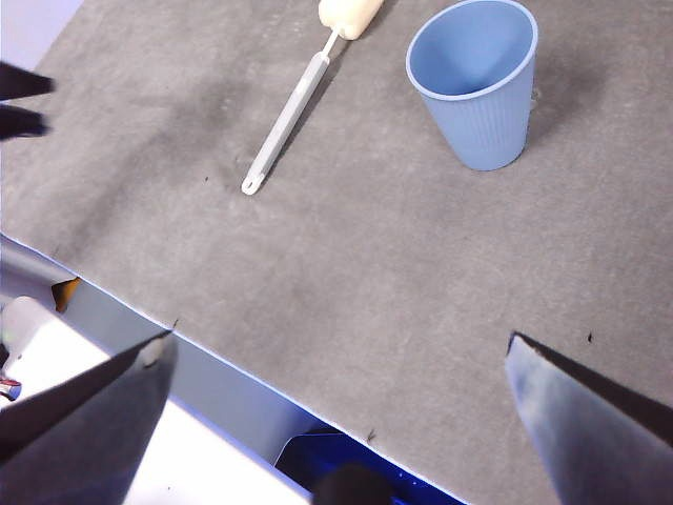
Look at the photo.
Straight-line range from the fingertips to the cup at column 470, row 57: 11.4 in.
